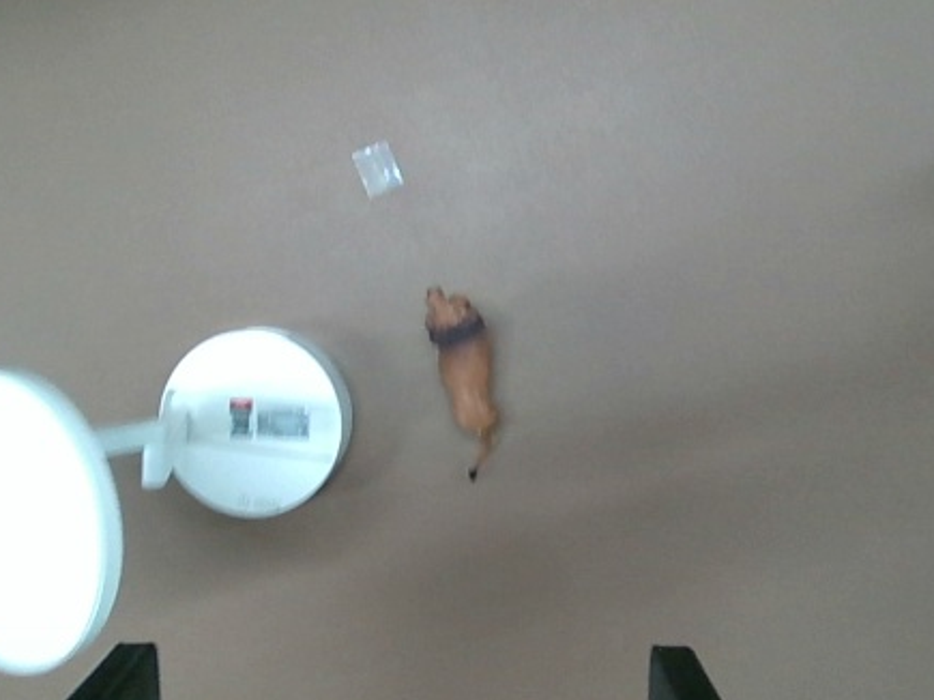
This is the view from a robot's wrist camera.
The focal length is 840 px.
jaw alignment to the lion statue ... 0.014 meters to the right and 0.016 meters up
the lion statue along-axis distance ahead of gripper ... 0.344 meters
